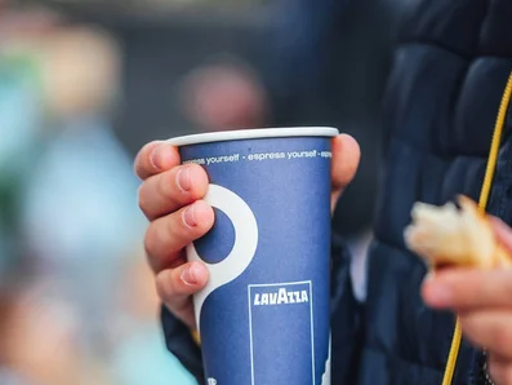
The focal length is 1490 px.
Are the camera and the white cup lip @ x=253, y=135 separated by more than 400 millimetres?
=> yes
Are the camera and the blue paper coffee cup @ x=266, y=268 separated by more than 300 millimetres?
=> yes
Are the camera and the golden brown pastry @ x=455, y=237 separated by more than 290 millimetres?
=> yes
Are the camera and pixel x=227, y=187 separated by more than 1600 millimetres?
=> no
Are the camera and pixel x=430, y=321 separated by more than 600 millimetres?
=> yes
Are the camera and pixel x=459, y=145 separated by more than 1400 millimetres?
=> no
